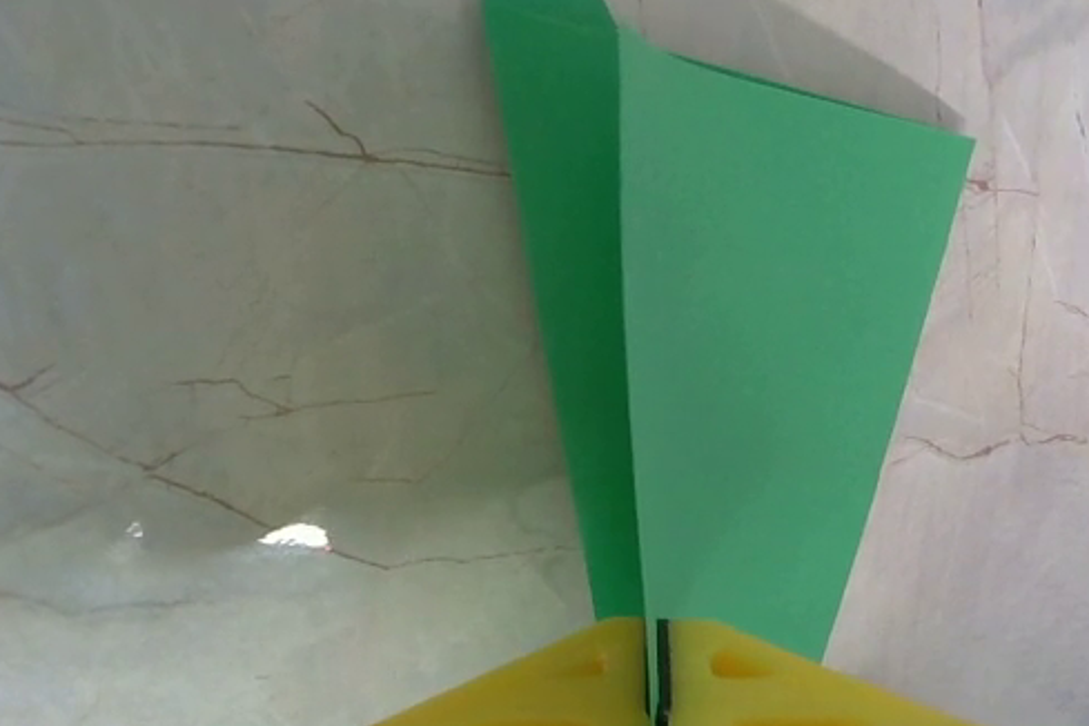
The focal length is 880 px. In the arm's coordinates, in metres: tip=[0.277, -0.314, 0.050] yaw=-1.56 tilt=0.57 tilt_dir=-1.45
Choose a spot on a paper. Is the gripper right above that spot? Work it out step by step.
Paper: at (736, 232)
Spot straight below the gripper: (530, 520)
Error right in the image ≈ 0.030 m
Error up in the image ≈ 0.036 m
Image right, in the arm's axes = (cos(yaw), sin(yaw)) = (cos(-1.56), sin(-1.56)) = (0.011, -1.000)
Image up, in the arm's axes = (-sin(yaw), cos(yaw)) = (1.000, 0.011)
Move = error right × image right + error up × image up = 0.030 × (0.011, -1.000) + 0.036 × (1.000, 0.011) = (0.036, -0.030) m
Target = tip + move = (0.277, -0.314) + (0.036, -0.030) = (0.313, -0.344) m
Distance to move = √(0.036² + (-0.030)²) = 0.047 m
Lined up (within 0.02 m)? 0.047 ≥ 0.02, so no
